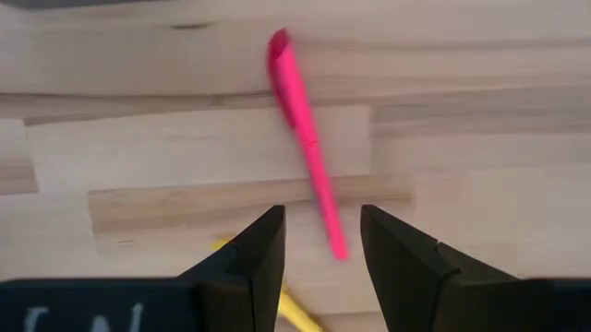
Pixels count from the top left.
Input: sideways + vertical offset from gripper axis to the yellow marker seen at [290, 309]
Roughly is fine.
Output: left: 2 cm, down: 9 cm
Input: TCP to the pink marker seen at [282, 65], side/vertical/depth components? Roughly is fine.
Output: left: 2 cm, up: 5 cm, forward: 8 cm
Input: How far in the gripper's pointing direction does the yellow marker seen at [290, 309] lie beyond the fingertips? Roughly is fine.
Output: 5 cm
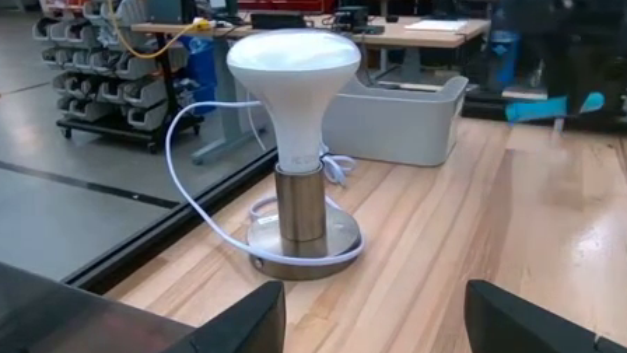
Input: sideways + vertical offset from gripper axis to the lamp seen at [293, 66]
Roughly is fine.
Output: left: 4 cm, up: 5 cm
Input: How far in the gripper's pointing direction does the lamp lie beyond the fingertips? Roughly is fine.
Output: 21 cm
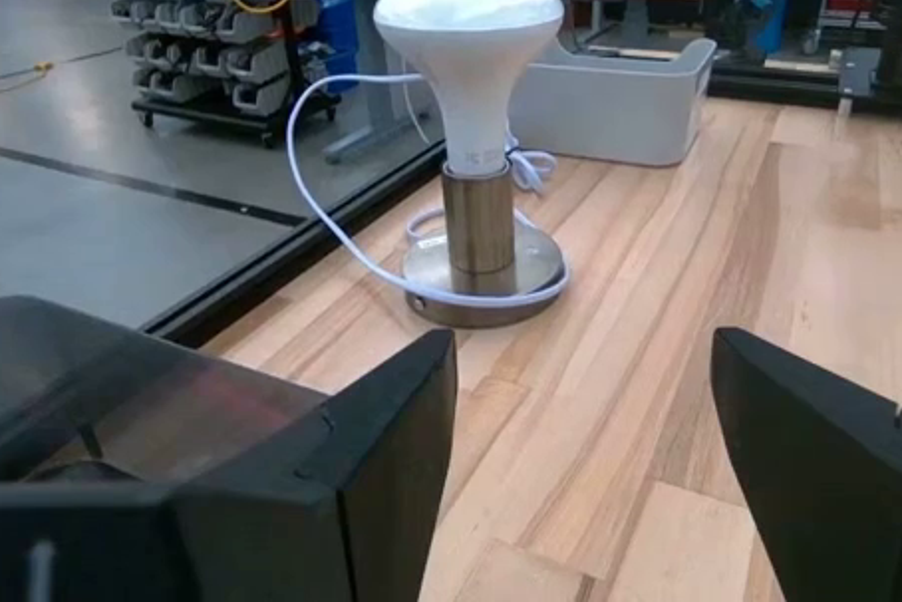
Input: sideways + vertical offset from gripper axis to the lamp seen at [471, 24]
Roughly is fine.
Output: left: 4 cm, up: 5 cm
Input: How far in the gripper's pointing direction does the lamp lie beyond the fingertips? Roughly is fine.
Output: 21 cm
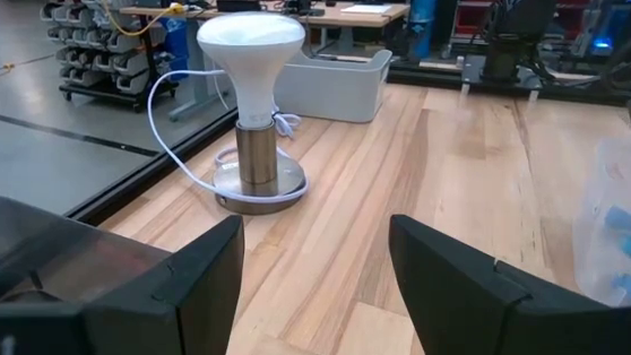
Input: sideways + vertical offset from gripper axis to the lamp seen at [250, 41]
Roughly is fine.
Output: left: 4 cm, up: 5 cm
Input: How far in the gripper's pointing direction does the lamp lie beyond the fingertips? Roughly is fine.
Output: 21 cm
